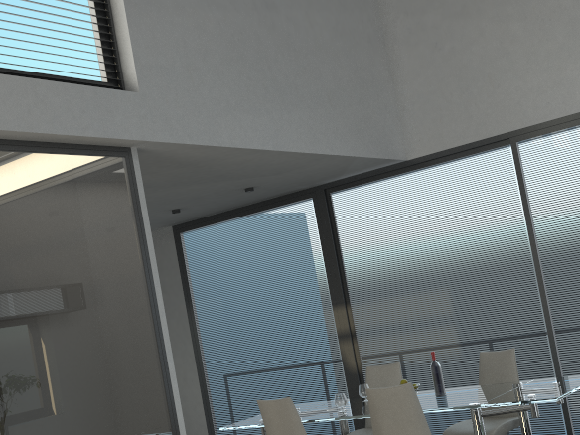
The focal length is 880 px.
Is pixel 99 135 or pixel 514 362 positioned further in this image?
pixel 514 362

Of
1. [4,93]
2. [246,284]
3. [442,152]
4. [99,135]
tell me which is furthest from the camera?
[246,284]

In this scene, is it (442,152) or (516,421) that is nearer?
(516,421)

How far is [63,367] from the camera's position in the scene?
468 cm

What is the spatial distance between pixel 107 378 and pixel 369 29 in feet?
14.4

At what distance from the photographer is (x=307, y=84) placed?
6946mm

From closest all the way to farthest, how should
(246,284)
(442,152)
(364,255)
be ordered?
(442,152)
(364,255)
(246,284)

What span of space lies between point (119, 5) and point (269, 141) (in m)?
1.48

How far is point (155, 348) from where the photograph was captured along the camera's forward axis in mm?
5252

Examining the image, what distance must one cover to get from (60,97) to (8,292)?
3.66ft

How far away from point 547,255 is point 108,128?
3.96m

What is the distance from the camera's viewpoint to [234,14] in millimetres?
6358

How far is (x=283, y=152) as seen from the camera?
6.55m

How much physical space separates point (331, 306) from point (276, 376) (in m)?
1.02

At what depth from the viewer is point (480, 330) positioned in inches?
303

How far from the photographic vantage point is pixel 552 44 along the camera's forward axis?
7281mm

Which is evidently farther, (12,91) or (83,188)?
(83,188)

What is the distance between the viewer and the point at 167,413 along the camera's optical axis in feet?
17.1

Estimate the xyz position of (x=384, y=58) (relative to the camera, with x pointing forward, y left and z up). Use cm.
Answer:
(810, -86, 144)

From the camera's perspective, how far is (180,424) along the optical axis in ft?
17.3

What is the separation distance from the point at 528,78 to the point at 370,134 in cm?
138

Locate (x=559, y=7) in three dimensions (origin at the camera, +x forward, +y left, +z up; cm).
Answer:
(724, -218, 170)

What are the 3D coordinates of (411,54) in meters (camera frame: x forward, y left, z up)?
(8.03, -1.10, 1.47)
